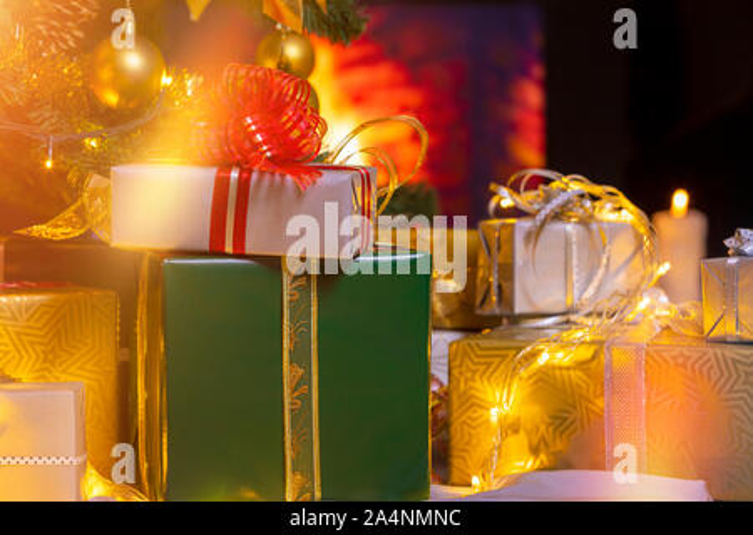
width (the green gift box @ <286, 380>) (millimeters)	236
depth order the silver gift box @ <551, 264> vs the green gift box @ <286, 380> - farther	silver gift box
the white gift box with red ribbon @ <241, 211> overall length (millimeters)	208
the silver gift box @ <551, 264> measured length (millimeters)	168
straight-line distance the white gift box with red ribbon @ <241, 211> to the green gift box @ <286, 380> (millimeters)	143
